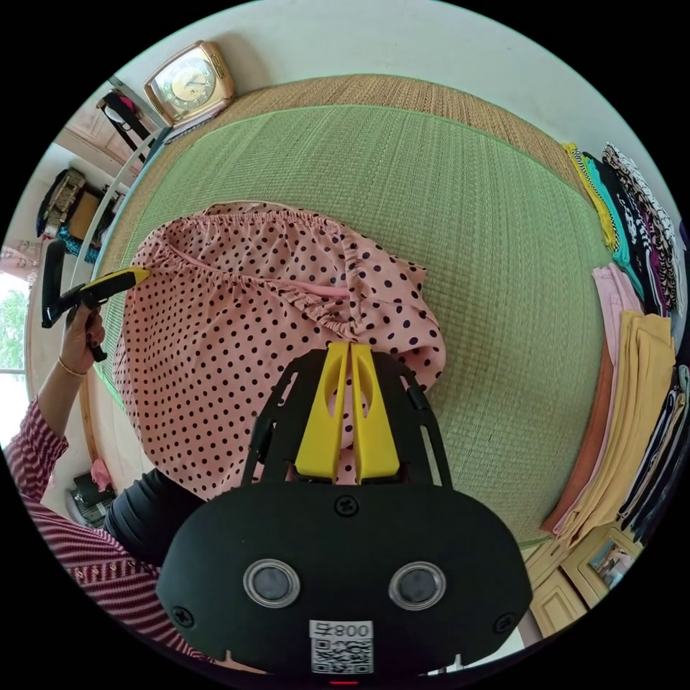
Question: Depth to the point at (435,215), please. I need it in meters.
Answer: Depth: 0.226 meters.

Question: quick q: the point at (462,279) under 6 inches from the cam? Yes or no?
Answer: no

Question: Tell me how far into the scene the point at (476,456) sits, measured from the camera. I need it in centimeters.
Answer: Maybe 20.7 centimeters.

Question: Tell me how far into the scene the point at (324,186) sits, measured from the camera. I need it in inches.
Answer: About 9.7 inches.

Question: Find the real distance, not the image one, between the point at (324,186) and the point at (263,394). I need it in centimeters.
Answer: About 30.2 centimeters.

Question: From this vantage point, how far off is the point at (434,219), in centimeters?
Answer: 22.6 centimeters.

